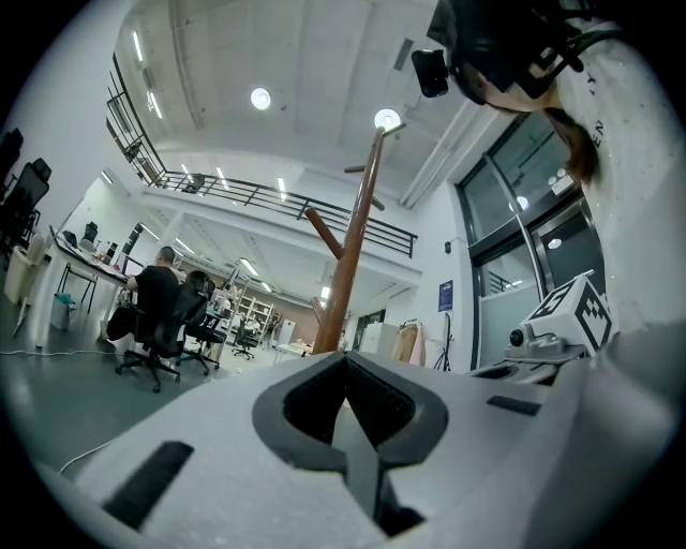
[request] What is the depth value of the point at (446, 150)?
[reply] 2.58 metres
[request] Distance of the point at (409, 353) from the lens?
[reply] 1.92 metres
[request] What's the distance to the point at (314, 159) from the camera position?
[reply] 3.62 metres
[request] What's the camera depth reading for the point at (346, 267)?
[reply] 0.24 metres
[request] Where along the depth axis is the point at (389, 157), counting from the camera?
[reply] 3.35 metres
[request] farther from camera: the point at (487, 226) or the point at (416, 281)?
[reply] the point at (416, 281)
